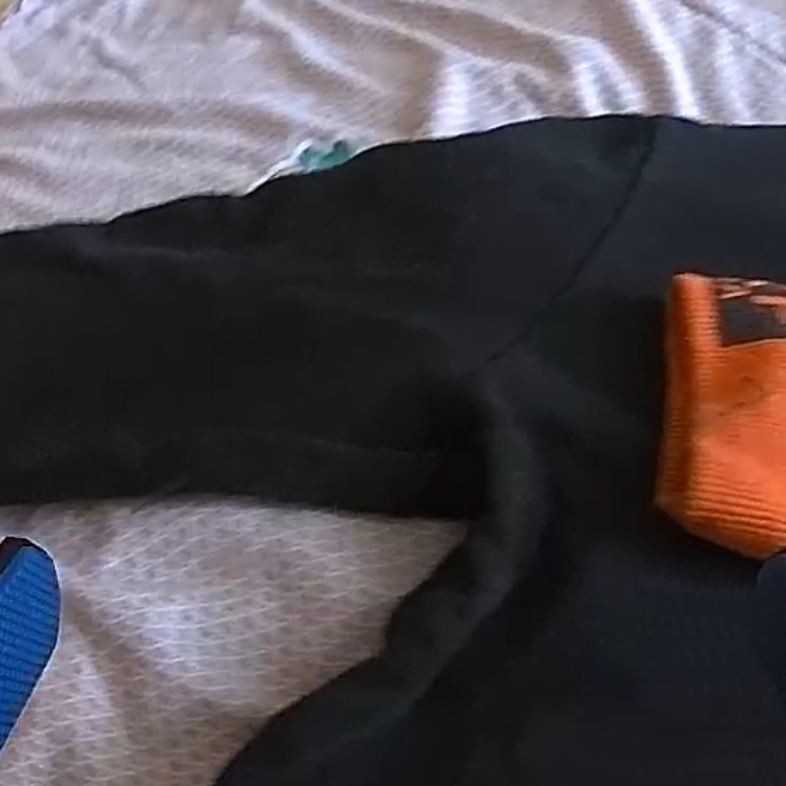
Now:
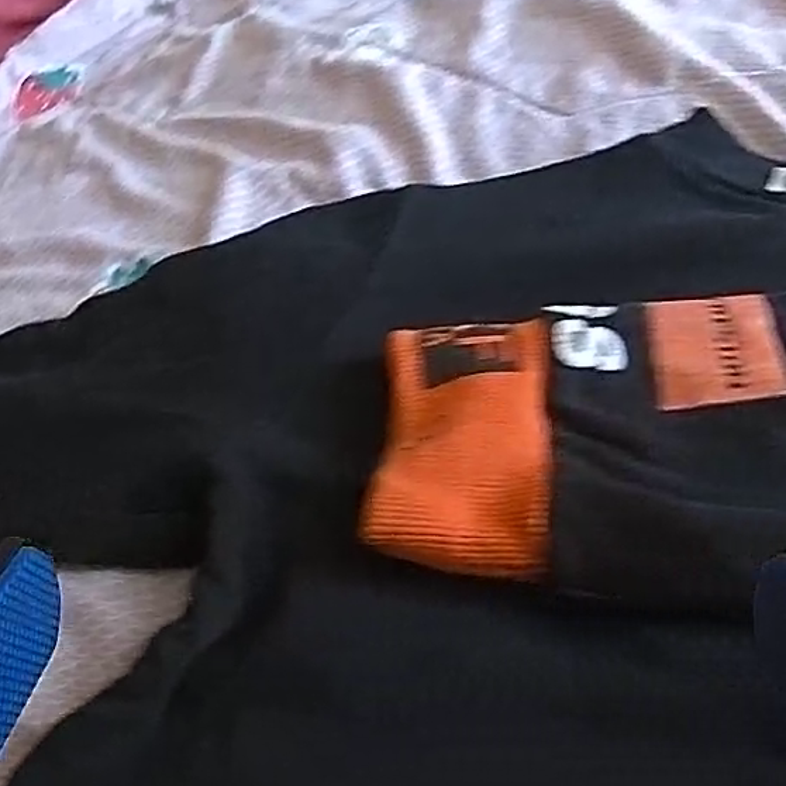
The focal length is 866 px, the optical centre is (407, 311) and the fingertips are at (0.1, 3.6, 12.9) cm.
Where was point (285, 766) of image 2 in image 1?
[582, 780]
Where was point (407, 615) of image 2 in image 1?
[714, 605]
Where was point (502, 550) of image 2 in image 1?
out of view
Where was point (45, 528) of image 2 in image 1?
[220, 451]
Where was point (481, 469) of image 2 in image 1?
out of view
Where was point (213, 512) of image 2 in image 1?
[489, 455]
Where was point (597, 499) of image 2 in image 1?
out of view
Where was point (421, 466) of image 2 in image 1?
[737, 436]
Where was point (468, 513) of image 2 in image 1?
out of view
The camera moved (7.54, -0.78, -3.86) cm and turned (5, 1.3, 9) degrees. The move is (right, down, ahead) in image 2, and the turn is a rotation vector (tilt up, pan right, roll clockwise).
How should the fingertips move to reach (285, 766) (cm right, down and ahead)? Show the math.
Match in image 1: (582, 780)
Lens distortion: too large to triangulate
Estimated depth ≈ 18.3 cm
Right of the camera ≈ -2.9 cm
Down from the camera ≈ 10.8 cm
Offset = (right, down, depth) − fingertips = (-2.9, 10.8, 18.3) − (0.1, 3.6, 12.9) = (-3.0, 7.2, 5.4) cm
Would closing now pinch that exact spot? no
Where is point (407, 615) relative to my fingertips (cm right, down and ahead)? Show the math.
Match in image 1: (714, 605)
Lens distortion: too large to triangulate
Estimated depth ≈ 21.1 cm
Right of the camera ≈ 0.0 cm
Down from the camera ≈ 7.7 cm
Offset = (right, down, depth) − fingertips = (0.0, 7.7, 21.1) − (0.1, 3.6, 12.9) = (-0.1, 4.1, 8.2) cm
Would closing now pinch that exact spot? no
